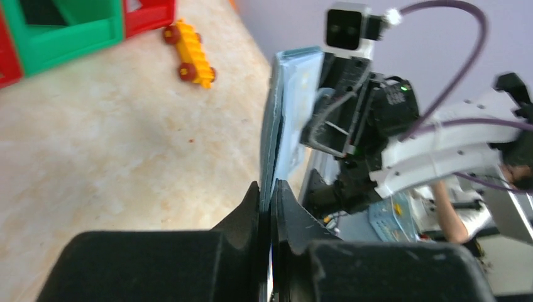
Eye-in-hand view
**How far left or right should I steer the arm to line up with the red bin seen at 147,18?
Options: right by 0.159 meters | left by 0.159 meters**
left by 0.159 meters

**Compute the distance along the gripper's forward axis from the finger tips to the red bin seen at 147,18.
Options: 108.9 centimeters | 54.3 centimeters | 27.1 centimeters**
27.1 centimeters

